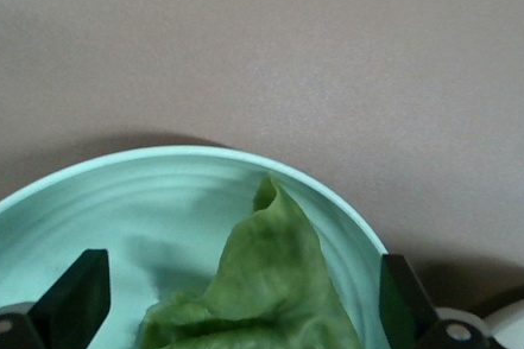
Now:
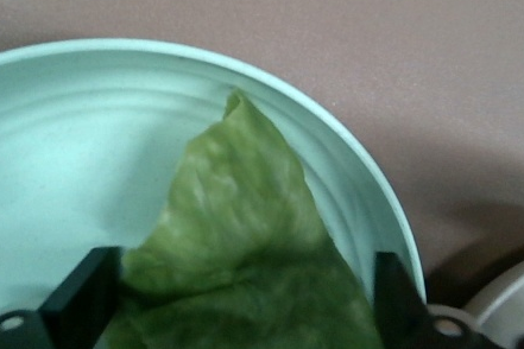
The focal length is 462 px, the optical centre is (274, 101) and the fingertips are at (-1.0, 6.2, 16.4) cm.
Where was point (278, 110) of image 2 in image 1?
[299, 192]
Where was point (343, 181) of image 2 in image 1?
[348, 239]
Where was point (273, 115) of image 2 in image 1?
[295, 196]
